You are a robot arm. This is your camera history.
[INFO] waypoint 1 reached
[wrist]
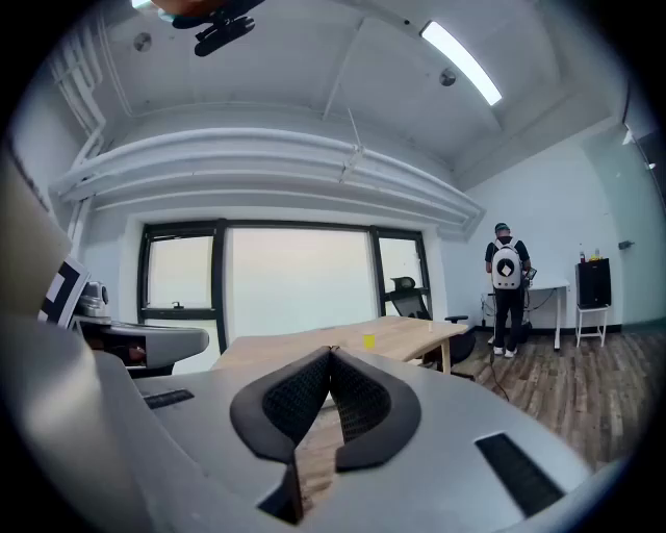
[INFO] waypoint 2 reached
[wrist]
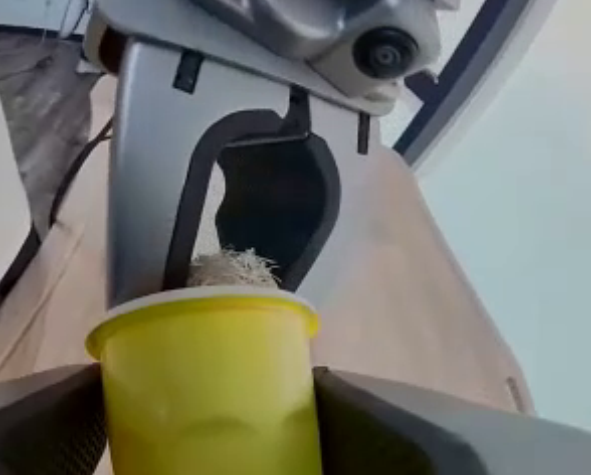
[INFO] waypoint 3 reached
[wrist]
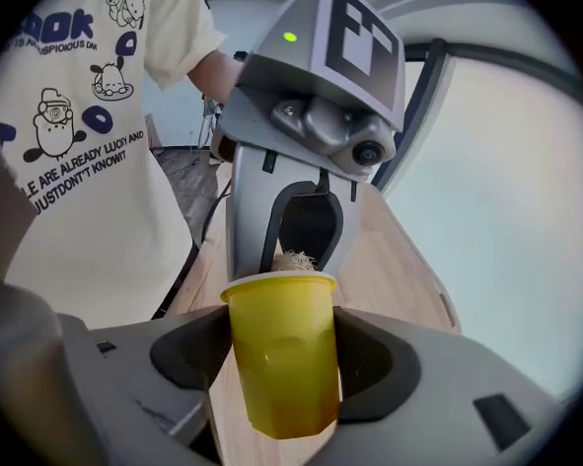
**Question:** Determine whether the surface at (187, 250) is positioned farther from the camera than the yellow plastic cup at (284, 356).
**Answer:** Yes

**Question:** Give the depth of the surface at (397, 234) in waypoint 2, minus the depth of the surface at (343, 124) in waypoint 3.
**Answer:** 0.48 meters

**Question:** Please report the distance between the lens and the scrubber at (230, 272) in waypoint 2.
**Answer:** 0.10 meters

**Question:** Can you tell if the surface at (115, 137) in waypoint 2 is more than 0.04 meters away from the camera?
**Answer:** Yes

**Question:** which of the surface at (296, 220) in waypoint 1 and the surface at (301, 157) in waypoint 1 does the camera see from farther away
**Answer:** The surface at (296, 220) in waypoint 1

